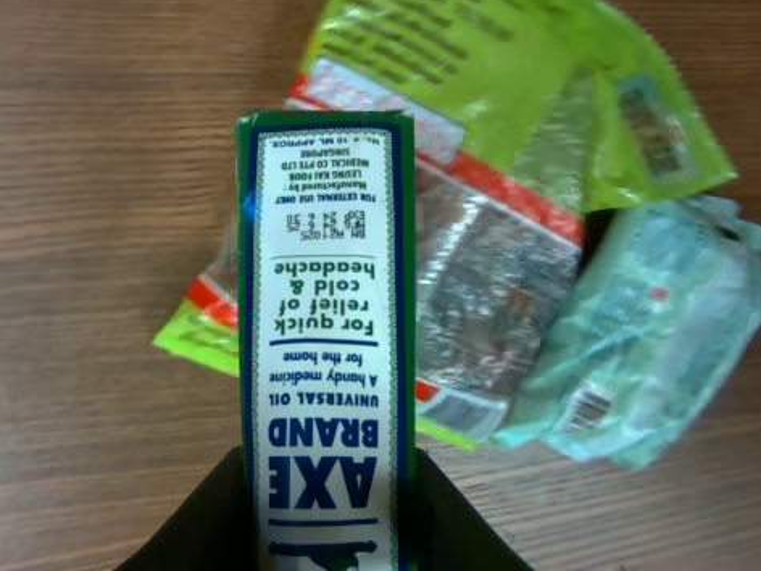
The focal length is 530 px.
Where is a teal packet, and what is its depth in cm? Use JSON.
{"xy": [657, 339], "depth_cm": 20.5}
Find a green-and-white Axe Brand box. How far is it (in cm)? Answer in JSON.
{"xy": [324, 297], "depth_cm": 7.7}
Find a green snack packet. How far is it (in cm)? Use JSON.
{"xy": [495, 200], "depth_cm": 17.2}
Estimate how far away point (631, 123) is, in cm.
17.4
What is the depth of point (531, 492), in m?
0.253
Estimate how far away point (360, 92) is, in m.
0.156
